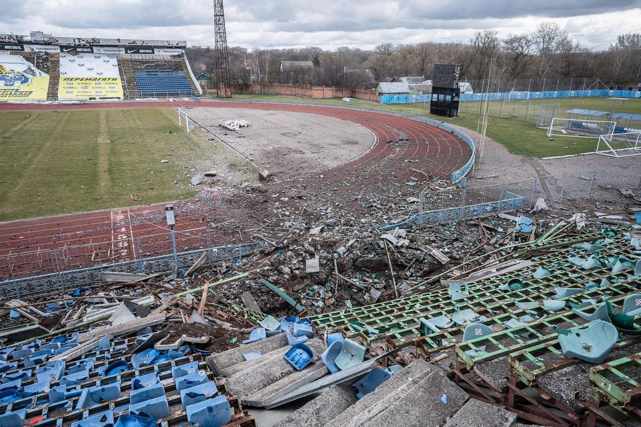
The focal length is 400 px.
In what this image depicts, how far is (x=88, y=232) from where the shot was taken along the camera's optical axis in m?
16.0

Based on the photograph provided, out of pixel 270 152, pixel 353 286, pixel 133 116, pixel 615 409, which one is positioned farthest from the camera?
pixel 133 116

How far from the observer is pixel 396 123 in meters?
40.4

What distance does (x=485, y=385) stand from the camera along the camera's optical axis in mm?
5270

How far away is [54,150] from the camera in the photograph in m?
27.5

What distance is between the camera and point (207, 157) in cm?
2648

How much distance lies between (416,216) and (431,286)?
15.8ft

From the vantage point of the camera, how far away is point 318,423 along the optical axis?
15.5 feet

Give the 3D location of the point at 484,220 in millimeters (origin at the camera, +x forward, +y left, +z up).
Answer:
(15820, -6572, -267)

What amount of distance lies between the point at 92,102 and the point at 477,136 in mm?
48445

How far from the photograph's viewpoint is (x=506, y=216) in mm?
15812

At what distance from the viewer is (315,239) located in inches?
540

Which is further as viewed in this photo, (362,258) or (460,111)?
(460,111)

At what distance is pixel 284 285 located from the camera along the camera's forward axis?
11.8m

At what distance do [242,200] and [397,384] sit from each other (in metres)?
14.7

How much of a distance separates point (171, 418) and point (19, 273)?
37.0 feet

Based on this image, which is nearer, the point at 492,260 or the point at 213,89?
the point at 492,260

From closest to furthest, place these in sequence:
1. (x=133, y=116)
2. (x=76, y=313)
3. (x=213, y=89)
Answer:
(x=76, y=313), (x=133, y=116), (x=213, y=89)

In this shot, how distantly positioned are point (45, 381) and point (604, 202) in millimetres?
20530

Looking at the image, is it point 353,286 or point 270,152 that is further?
point 270,152

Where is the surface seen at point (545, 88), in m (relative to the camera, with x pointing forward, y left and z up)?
(62.78, -35.66, 19.89)

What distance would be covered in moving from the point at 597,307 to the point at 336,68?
233 ft

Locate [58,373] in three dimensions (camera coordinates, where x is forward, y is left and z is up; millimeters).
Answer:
(6664, 4416, -2696)
